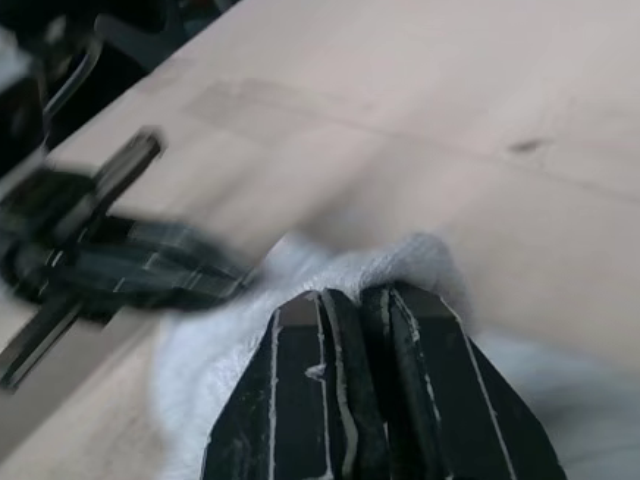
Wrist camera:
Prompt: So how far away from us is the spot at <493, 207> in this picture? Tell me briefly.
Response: The distance between the lens and the spot at <493, 207> is 24.3 centimetres.

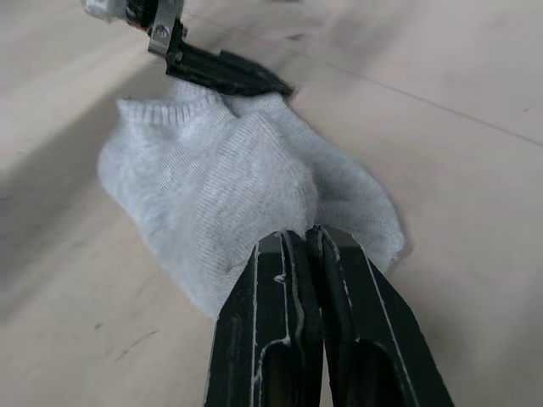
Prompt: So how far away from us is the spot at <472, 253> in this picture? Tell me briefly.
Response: The distance between the lens and the spot at <472, 253> is 12.6 centimetres.

